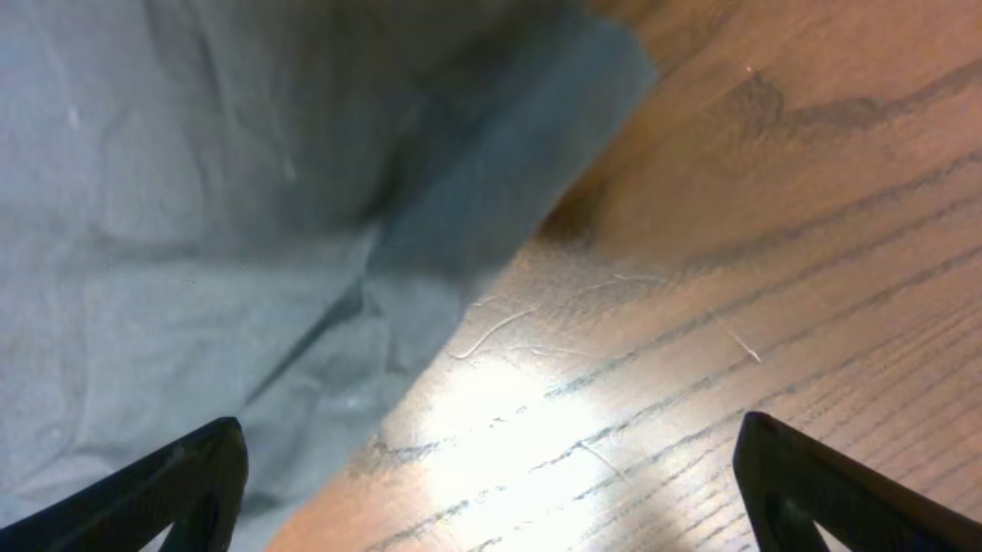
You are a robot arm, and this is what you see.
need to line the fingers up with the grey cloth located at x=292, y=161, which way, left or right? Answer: Left.
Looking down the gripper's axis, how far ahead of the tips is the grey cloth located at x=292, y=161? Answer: 3.5 inches.
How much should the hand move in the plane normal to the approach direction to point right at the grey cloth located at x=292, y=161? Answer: 2.5 inches to the left, 1.5 inches up.
